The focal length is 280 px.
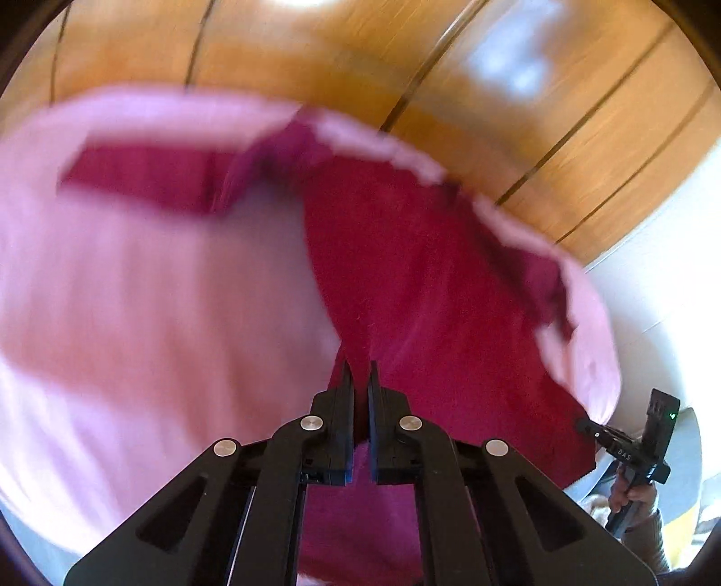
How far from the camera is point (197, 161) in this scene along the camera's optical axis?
0.224 meters

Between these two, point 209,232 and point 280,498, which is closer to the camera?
point 280,498

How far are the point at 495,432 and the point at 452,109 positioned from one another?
527mm

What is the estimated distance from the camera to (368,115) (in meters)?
0.422

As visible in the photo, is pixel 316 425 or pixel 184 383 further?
pixel 184 383

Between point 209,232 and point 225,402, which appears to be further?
point 209,232

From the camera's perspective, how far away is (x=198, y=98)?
0.296 metres

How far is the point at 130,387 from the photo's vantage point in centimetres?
12.6

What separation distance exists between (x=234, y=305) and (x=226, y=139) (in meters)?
0.237

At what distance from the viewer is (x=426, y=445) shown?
0.216ft

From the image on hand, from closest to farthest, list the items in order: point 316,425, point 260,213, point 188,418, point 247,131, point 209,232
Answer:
point 316,425
point 188,418
point 209,232
point 260,213
point 247,131

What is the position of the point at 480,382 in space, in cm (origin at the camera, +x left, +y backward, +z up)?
(-12.9, -27.2, -9.2)

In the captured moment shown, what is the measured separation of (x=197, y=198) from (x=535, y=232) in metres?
0.855

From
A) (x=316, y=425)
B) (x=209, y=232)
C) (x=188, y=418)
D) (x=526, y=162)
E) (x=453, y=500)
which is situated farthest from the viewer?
(x=526, y=162)

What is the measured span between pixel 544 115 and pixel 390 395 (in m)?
0.642

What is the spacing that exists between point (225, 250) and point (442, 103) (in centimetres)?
45.5

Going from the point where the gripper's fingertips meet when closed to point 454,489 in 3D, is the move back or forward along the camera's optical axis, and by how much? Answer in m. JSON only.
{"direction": "back", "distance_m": 0.082}

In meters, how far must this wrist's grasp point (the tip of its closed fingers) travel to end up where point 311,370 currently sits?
0.086

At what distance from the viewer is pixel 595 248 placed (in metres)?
0.789

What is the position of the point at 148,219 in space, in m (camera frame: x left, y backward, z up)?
(0.191, -0.186, 0.071)

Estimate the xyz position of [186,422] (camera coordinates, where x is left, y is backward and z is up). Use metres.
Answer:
(0.111, -0.137, -0.078)

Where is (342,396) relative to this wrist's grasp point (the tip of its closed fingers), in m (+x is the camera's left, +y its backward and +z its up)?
(0.007, 0.039, 0.001)

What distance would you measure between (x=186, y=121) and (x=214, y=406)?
0.364m

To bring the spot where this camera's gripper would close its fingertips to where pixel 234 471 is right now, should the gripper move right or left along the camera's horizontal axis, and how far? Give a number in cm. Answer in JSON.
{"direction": "left", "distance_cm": 3.1}

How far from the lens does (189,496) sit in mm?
43

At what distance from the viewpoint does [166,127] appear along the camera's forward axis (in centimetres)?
24.3

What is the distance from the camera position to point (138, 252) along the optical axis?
0.558ft
